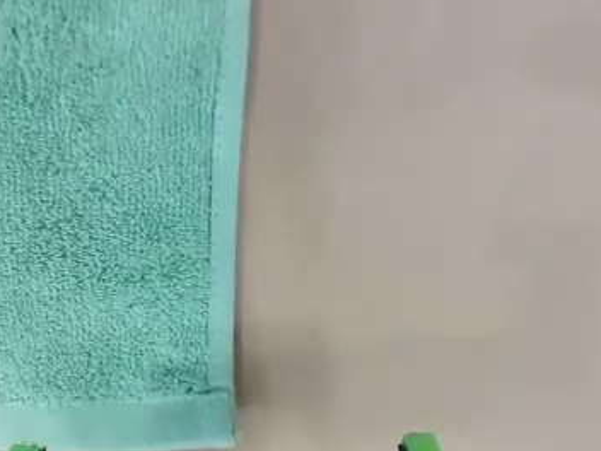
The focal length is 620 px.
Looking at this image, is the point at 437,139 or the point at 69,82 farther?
the point at 437,139

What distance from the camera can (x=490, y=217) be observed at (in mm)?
185

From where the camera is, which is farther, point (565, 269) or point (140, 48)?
point (565, 269)

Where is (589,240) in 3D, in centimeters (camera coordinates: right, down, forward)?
(9.7, 0.3, 19.3)

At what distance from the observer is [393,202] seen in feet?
0.588

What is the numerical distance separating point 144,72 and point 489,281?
0.394 feet

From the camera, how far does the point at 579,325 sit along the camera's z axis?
199 millimetres

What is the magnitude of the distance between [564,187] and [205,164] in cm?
11.2

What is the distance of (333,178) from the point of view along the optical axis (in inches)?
6.88

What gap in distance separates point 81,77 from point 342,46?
0.072m

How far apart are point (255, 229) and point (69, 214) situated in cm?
5.2

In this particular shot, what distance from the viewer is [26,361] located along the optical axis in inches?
6.66

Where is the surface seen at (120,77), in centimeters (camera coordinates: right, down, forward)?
(-4.7, -4.0, 15.9)

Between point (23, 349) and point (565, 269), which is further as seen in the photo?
point (565, 269)

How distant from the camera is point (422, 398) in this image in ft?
0.636

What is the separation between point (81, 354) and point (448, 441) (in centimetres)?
12.4

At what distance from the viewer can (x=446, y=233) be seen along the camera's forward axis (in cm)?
18.4

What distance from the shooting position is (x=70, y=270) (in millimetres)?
166

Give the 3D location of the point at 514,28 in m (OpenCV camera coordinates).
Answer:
(0.066, -0.060, 0.175)

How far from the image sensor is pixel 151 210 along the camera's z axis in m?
0.167
